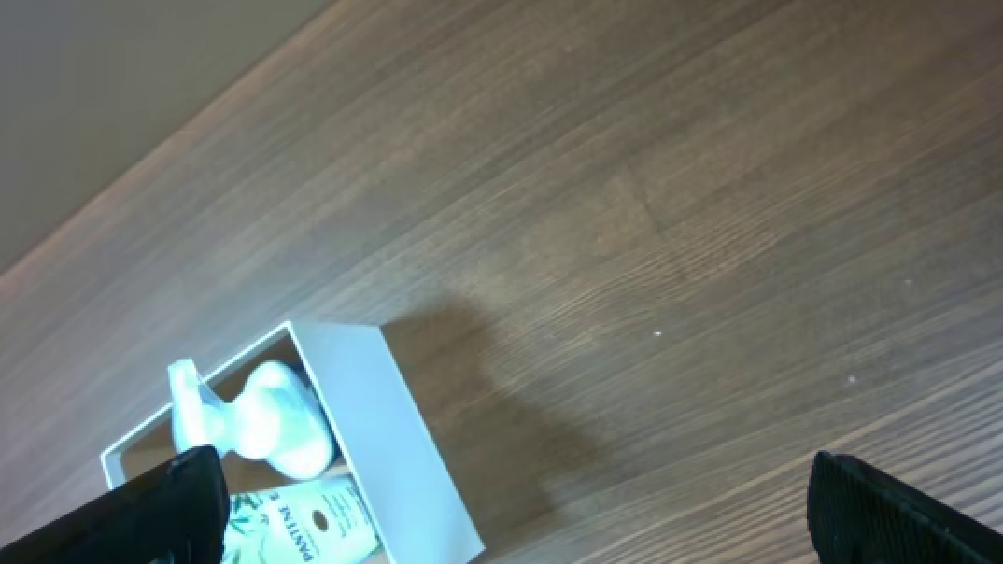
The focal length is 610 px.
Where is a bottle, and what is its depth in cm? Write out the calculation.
Position in the image: (266, 426)
Opposite edges: (172, 420), (324, 420)
Apparent size = 324 - 172 = 152 px
Real size ≈ 8.3 cm
Distance = focal length * real size / apparent size = 610 * 8.3 / 152 = 33.3 cm
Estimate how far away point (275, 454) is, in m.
0.36
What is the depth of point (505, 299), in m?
0.45
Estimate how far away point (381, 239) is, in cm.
49.3
